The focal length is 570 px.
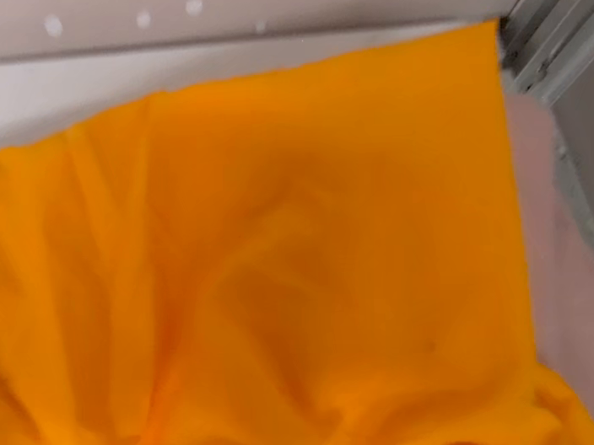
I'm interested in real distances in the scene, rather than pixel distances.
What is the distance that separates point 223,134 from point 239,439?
0.109 metres

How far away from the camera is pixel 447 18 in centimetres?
38.5

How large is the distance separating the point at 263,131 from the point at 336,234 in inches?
1.86

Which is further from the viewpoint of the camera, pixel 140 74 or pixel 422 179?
pixel 140 74

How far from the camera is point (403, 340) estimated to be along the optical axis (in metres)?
0.209

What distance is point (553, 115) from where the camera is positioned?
0.415 m

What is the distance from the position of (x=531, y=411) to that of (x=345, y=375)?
0.218ft

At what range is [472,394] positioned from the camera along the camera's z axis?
20.6 centimetres

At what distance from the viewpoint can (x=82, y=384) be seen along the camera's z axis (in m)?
0.184

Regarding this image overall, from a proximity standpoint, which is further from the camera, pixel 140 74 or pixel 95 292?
pixel 140 74

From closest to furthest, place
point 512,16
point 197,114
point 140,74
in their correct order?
point 197,114
point 140,74
point 512,16

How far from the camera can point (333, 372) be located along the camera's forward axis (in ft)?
0.664

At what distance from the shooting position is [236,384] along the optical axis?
0.627 ft

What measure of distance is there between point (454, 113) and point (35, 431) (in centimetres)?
18.3

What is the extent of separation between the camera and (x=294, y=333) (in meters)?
0.205

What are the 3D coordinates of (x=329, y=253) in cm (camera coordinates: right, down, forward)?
(1.0, 1.2, 21.6)

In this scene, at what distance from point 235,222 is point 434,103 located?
0.084 meters

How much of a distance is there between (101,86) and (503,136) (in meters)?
0.199

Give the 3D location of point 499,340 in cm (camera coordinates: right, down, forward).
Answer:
(6.7, 3.9, 20.9)

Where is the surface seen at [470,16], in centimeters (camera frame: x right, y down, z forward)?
(10.1, -11.5, 38.8)

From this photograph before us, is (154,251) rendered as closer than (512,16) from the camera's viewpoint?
Yes

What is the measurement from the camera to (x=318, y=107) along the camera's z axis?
22.9 cm

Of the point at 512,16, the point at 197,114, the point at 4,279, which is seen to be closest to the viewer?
the point at 4,279
